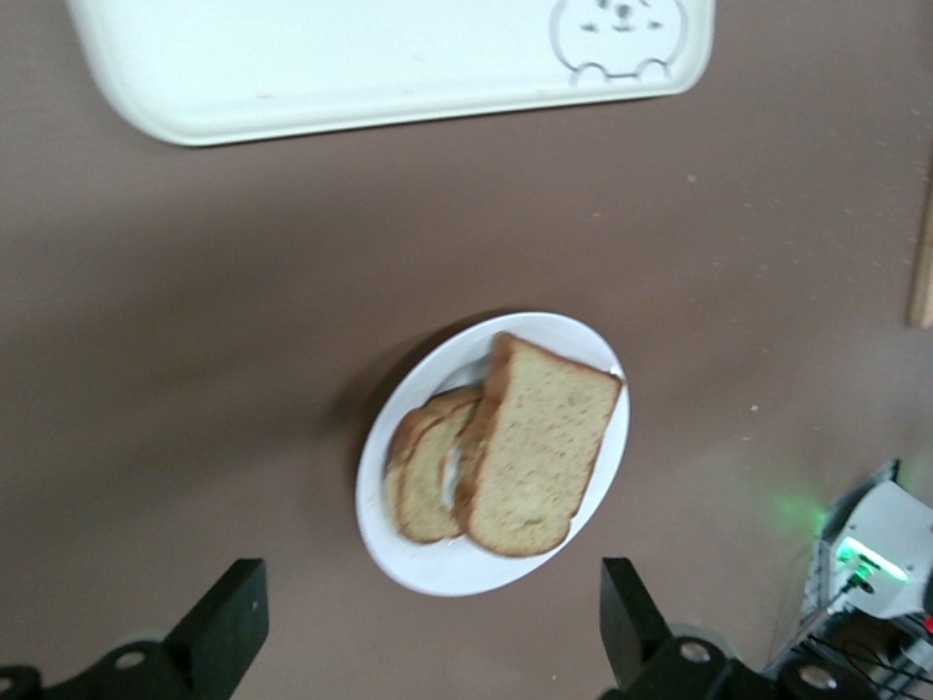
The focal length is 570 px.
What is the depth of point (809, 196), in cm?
53.1
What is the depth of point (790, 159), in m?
0.502
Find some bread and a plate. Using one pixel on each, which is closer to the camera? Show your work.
Bread: at (529, 444), depth ≈ 37.8 cm
Plate: at (448, 568), depth ≈ 42.6 cm
Comparison: 37.8 < 42.6
Answer: bread
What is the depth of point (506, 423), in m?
0.364
